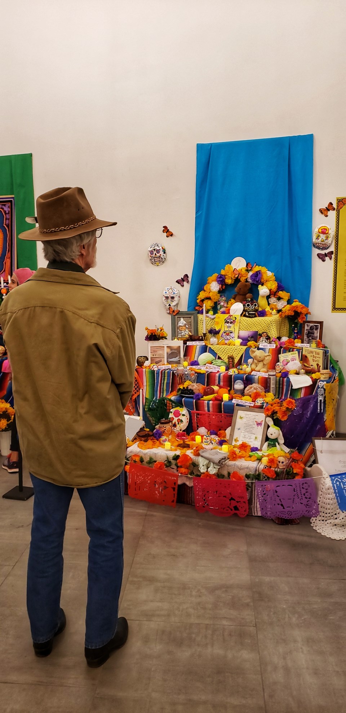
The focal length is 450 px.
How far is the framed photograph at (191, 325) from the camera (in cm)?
419.5
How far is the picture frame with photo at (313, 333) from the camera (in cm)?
397.1
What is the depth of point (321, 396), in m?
3.158
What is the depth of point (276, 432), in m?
2.924
